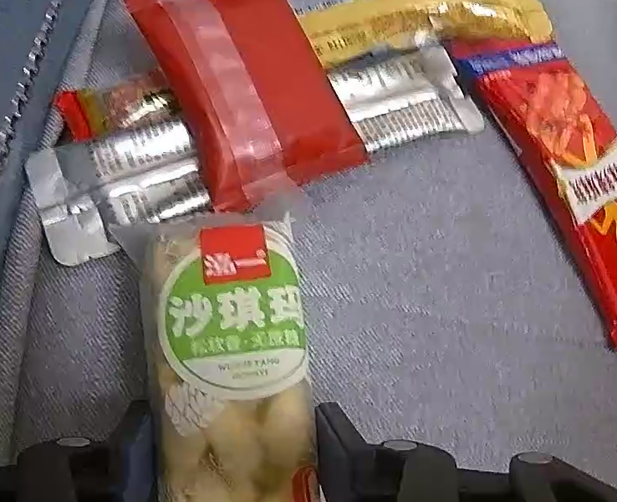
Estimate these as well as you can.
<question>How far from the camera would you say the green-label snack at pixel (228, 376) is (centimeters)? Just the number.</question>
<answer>13.4</answer>
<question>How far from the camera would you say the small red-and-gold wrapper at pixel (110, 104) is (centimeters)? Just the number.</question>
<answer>19.4</answer>
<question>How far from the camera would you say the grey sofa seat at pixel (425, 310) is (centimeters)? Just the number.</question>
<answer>19.6</answer>
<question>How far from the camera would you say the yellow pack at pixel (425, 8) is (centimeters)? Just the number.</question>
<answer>20.3</answer>
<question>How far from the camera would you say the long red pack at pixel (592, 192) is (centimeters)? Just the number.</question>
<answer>22.7</answer>
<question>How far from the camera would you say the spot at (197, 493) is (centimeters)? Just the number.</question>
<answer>12.6</answer>
